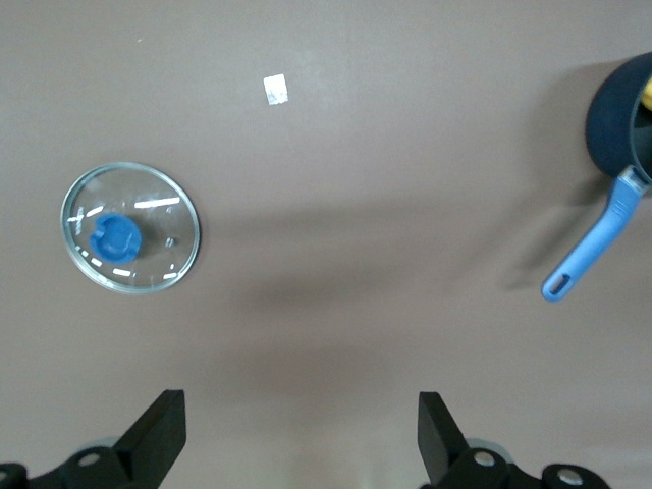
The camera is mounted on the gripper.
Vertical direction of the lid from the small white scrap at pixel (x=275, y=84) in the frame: down
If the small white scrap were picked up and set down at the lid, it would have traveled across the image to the left.
